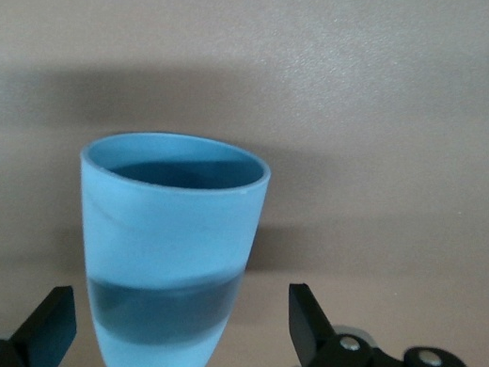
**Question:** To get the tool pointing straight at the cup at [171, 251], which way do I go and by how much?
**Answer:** 0.1 in left, 1.1 in up

